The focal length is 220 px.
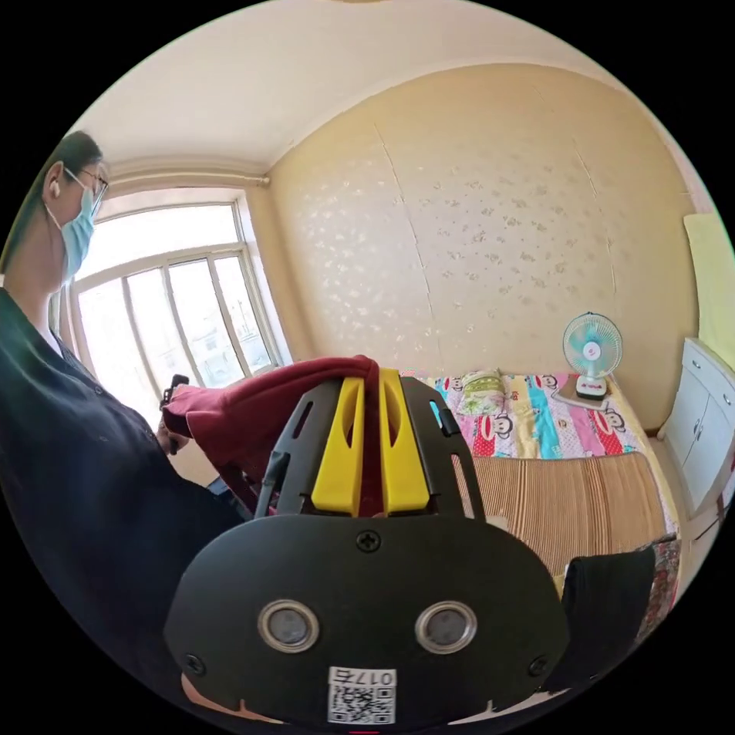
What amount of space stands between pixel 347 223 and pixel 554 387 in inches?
85.84

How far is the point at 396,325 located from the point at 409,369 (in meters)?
0.438

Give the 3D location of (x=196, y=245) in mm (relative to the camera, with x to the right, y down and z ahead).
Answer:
(-1816, -1316, 1662)

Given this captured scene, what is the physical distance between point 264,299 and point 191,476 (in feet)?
6.375

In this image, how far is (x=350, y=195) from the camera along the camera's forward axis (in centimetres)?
162.1

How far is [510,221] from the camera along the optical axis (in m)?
1.123

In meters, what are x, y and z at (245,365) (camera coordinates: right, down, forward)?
(-1.322, -0.031, 2.138)

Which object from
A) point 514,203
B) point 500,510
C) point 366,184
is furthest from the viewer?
point 366,184

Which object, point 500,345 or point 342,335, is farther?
point 342,335

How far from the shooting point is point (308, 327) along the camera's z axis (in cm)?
251.4

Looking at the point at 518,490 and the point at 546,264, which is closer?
the point at 518,490

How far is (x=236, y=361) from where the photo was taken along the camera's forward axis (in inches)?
82.29

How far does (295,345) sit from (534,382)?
2.373 m

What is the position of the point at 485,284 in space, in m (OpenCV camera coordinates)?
(0.876, -0.620, 1.411)

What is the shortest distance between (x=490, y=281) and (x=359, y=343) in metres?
1.358

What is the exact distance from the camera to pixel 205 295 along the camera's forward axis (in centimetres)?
180.4

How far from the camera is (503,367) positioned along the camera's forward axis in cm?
156.5

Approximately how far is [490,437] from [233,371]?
93.68 inches

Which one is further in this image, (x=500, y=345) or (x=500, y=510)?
(x=500, y=345)

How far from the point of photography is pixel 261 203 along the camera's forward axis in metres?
1.986

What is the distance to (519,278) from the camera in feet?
4.130

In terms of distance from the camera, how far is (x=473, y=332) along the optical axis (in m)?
1.598

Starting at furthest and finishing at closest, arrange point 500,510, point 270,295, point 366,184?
point 270,295, point 366,184, point 500,510
